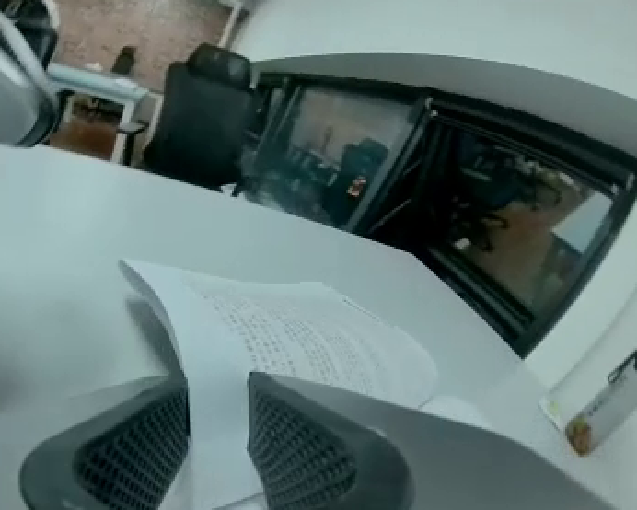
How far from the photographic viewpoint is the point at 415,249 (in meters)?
1.649

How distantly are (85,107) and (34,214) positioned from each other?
11.360 ft

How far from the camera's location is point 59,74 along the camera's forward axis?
1074 millimetres

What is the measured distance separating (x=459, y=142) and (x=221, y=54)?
122.3 centimetres

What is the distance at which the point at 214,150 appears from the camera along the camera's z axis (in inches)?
51.89

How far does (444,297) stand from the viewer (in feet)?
2.074

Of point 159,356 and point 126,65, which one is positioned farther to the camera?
point 126,65

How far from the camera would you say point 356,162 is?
1615 mm

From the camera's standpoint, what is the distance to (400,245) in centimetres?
158.6

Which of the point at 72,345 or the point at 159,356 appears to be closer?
the point at 72,345

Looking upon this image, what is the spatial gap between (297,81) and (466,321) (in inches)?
95.75

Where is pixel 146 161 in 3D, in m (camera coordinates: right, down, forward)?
(-0.832, -0.479, 1.151)

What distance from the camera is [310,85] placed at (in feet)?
7.075

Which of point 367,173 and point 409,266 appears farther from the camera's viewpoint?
point 367,173

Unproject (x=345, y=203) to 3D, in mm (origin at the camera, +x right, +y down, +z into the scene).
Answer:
(157, -290, 1627)

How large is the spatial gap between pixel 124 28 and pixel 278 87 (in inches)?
98.69

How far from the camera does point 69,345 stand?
0.117 metres

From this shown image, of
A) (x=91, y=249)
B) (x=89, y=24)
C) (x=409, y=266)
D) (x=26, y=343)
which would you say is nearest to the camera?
(x=26, y=343)

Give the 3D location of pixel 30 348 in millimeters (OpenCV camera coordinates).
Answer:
(-156, 59, 98)

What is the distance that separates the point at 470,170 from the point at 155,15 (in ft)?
13.656

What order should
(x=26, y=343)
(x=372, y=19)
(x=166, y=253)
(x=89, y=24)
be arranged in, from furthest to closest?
(x=89, y=24)
(x=372, y=19)
(x=166, y=253)
(x=26, y=343)

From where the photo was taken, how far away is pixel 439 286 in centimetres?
68.6

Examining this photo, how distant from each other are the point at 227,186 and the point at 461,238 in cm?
136.9
